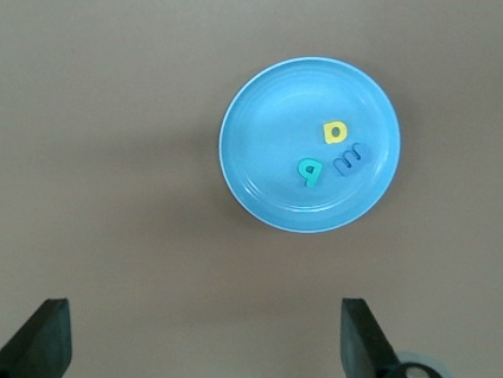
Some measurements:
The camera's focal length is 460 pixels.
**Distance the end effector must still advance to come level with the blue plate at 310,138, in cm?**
35

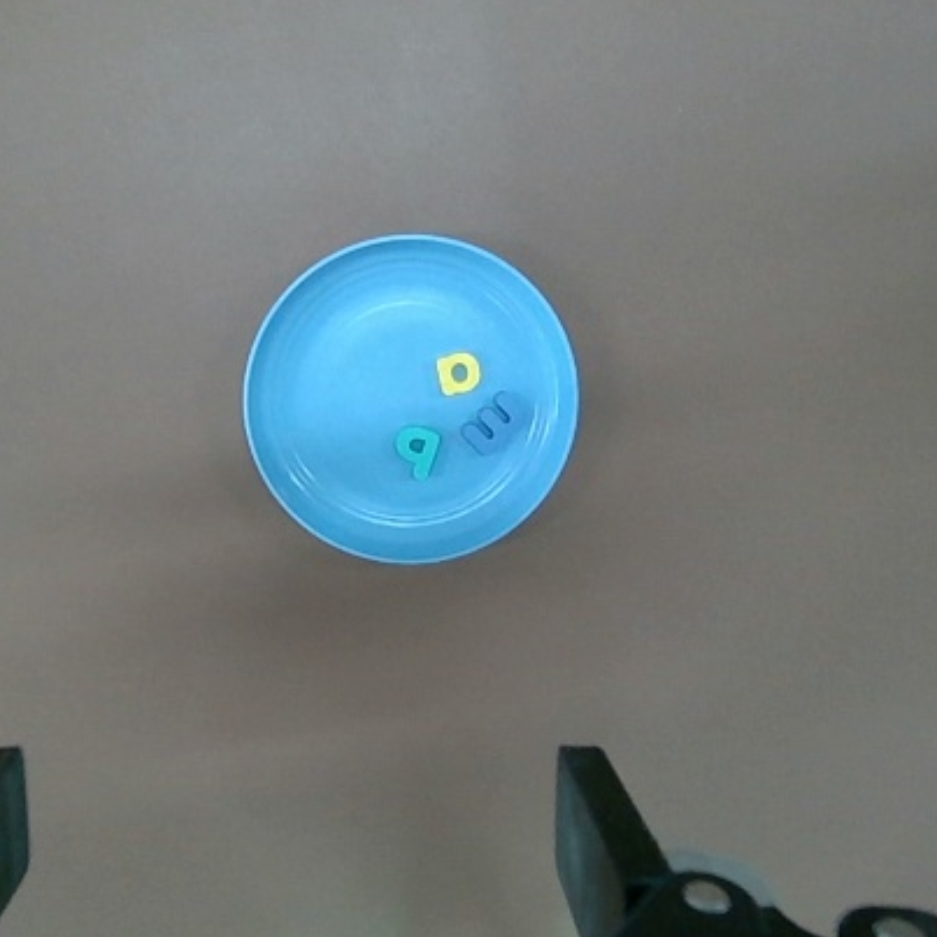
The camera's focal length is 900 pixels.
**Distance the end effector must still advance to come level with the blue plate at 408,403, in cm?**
39

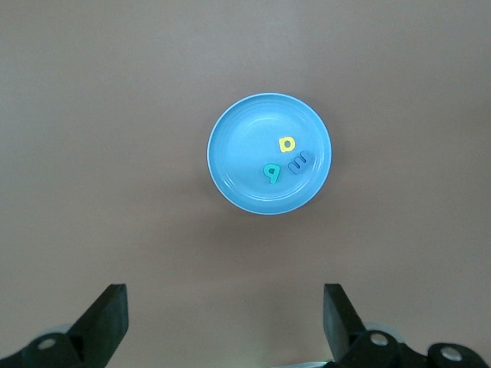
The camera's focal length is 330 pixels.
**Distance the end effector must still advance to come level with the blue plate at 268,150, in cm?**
39

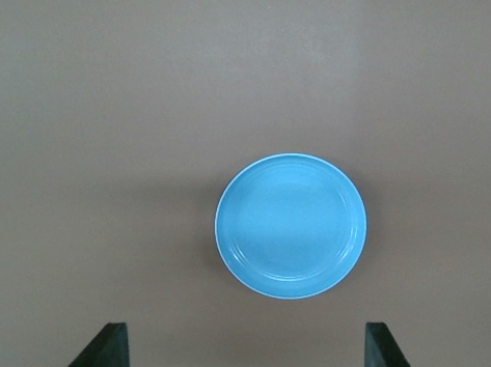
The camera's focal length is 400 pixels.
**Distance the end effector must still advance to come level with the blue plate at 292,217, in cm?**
37

